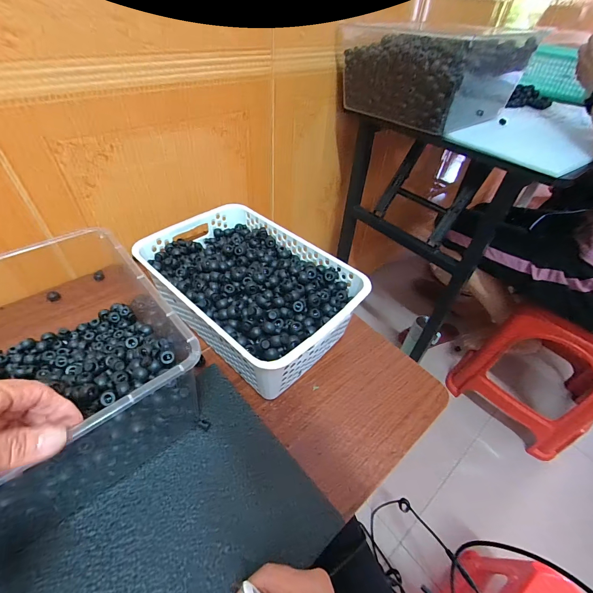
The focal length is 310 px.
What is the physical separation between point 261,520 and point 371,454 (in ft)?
0.484

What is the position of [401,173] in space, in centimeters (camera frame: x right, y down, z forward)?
(25.2, -29.5, 74.3)

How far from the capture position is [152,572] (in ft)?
0.935

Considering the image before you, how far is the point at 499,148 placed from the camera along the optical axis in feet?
1.876

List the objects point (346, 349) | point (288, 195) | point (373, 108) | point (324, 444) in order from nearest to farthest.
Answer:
point (324, 444), point (346, 349), point (373, 108), point (288, 195)

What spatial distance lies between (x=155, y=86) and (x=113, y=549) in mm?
593

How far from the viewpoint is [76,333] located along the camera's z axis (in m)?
0.461

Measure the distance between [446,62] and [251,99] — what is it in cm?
34.3

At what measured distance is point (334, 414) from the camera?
41.3 centimetres

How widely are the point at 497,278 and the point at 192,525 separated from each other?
850mm

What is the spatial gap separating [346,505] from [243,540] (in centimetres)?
11.3

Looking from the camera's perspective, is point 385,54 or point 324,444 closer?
point 324,444

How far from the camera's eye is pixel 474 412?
1.018 meters

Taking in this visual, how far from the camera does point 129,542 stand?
0.299 m

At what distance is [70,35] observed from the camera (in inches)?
15.27

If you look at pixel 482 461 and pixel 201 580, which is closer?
pixel 201 580

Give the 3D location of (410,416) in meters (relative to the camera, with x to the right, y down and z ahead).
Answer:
(0.156, 0.163, 0.422)

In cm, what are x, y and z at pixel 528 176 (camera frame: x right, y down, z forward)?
(39.0, -20.1, 52.0)

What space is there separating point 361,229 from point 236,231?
0.707 metres

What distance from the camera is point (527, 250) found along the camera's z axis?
0.749 meters

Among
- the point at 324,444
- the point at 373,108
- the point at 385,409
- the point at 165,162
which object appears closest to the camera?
the point at 324,444

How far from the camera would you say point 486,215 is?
61.3 centimetres

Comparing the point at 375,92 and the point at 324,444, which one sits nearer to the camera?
the point at 324,444
